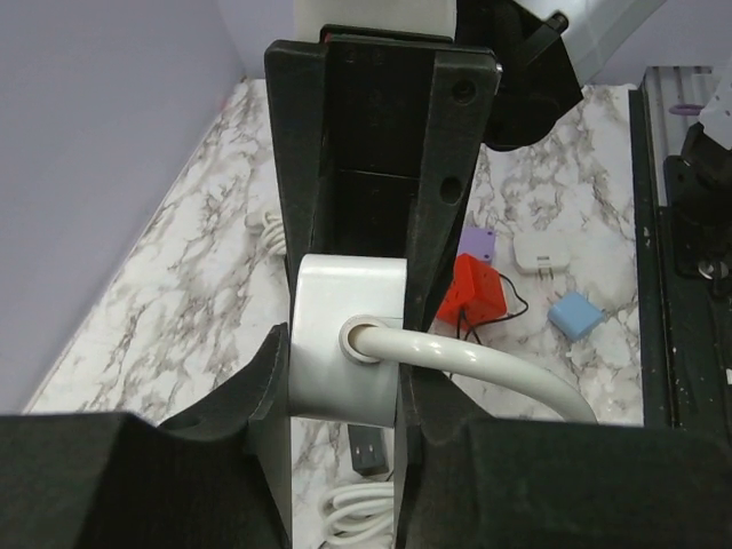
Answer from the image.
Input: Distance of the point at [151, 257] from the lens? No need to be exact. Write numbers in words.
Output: six hundred seventy-seven millimetres
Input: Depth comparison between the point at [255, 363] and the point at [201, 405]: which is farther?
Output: the point at [255, 363]
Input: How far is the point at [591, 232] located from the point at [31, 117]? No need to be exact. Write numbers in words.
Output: seven hundred ten millimetres
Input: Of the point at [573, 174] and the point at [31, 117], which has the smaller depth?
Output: the point at [31, 117]
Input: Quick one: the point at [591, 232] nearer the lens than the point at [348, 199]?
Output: no
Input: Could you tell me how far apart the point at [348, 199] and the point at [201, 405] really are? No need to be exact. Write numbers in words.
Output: one hundred twenty-seven millimetres
